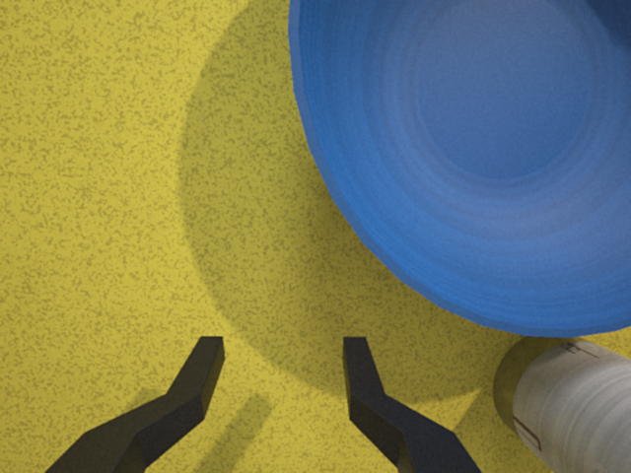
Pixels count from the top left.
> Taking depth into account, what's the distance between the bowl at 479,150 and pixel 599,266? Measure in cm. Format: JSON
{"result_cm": 6.7}
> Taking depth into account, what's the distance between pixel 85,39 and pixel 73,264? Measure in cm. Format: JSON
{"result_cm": 9.0}
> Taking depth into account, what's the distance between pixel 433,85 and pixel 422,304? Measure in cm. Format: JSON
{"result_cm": 9.8}
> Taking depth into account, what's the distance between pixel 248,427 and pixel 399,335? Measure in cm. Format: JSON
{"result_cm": 8.2}
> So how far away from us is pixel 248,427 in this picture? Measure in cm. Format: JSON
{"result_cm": 16.1}
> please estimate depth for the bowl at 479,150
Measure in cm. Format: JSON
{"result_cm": 15.4}
